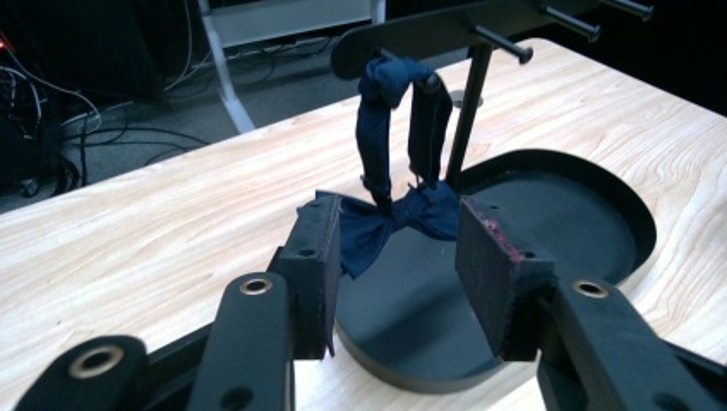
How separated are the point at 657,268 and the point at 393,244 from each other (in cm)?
22.8

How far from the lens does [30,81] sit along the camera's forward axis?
54.24 inches

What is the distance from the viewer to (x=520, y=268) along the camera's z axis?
7.2 cm

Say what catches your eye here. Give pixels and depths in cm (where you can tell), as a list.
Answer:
- dark blue fabric bow tie (390, 225)
- black metal rack (446, 33): 20.1 cm

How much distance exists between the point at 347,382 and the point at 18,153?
1491 mm

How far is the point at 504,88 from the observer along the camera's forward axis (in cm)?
52.1

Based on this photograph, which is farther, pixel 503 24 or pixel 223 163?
pixel 223 163

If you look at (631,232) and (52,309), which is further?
(631,232)

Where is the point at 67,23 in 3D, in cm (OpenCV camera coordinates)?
(-106.1, -65.6, 132.3)

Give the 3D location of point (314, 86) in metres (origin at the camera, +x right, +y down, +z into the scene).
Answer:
(-0.234, -0.569, 1.769)

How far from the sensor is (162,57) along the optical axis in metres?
1.712

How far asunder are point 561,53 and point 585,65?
4.6cm

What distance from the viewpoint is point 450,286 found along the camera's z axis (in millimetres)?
304

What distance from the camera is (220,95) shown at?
5.527 ft

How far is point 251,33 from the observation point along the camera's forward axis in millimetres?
1512

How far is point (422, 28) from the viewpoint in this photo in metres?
0.190

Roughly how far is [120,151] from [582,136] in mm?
1574

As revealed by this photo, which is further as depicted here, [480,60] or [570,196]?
[570,196]
